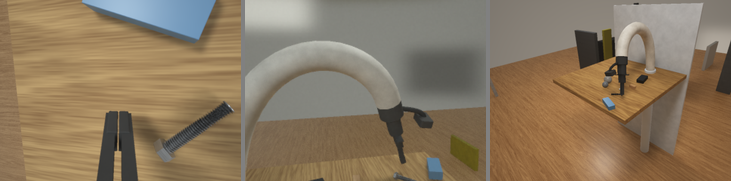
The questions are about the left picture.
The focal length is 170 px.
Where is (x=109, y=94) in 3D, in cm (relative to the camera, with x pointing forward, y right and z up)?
(17.4, -1.1, -0.4)

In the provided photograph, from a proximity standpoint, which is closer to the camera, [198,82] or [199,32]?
[199,32]

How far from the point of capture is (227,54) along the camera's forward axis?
0.465 feet

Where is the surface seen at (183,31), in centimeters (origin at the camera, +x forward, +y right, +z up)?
(12.6, 4.5, 4.2)

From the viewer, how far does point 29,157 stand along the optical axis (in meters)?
0.215

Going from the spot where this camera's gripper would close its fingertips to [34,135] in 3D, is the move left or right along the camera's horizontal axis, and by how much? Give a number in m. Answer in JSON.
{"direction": "left", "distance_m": 0.100}

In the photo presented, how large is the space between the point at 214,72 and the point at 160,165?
99mm

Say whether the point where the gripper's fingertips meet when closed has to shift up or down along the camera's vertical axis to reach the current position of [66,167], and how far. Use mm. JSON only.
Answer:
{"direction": "down", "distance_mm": 65}

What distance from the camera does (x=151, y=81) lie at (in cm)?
16.2

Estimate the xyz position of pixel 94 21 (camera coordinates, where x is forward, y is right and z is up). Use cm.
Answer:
(16.8, -2.6, 6.6)

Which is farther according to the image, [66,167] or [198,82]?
[66,167]

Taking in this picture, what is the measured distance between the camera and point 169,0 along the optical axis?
4.92 inches

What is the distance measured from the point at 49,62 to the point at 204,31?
0.153m

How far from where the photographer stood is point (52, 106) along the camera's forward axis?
7.66 inches

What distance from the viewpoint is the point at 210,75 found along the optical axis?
147mm

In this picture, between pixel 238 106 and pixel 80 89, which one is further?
pixel 80 89

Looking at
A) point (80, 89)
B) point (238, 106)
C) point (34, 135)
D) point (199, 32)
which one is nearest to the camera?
point (199, 32)

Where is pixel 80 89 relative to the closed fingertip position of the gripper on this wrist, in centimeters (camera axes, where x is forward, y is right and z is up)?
(4.4, -4.0, 2.4)

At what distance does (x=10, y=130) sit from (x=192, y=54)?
1.627 m

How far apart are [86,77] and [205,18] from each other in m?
0.116

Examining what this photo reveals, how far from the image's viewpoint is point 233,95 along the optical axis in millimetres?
145

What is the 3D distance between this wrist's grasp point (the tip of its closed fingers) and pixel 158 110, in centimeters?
4.5

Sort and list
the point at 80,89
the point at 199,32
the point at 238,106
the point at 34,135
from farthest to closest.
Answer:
the point at 34,135 → the point at 80,89 → the point at 238,106 → the point at 199,32

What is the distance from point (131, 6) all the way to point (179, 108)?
0.313ft

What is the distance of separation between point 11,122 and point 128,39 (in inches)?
60.94

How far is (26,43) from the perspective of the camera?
192 mm

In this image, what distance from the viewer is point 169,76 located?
0.156 metres
